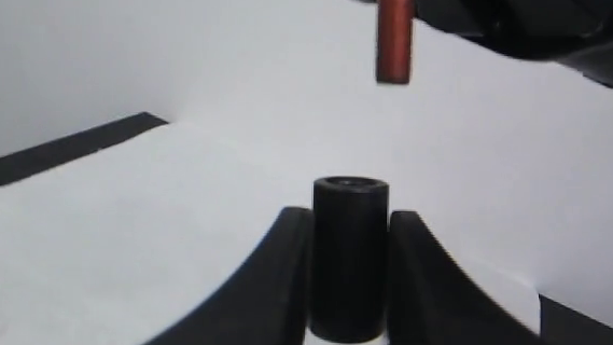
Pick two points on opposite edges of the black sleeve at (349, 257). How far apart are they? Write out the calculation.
Real size ≈ 3.4 cm
Opposite edges: (347, 343), (351, 177)
Size in pixels = √((351 − 347)² + (343 − 177)²) = 166 px
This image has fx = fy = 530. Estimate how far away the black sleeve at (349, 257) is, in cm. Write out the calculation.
Depth = focal length × real size / size in pixels = 530 × 3.4 / 166 = 10.9 cm
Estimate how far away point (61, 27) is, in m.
0.873
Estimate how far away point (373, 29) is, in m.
0.712
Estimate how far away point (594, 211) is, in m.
0.676
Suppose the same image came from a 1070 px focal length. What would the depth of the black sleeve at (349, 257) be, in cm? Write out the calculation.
Depth = focal length × real size / size in pixels = 1070 × 3.4 / 166 = 21.9 cm
